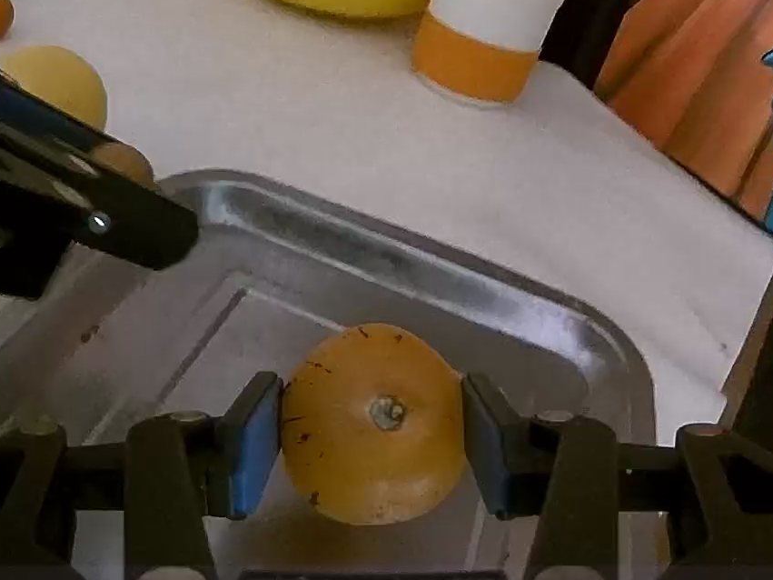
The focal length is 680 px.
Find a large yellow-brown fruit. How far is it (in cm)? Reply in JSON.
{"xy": [371, 425], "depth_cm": 13.2}
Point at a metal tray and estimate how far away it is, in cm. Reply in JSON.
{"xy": [285, 269], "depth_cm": 25.9}
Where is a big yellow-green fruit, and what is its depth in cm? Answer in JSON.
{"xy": [48, 72], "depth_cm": 23.0}
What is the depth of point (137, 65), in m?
0.36
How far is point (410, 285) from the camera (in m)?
0.27
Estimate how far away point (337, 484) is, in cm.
13.1
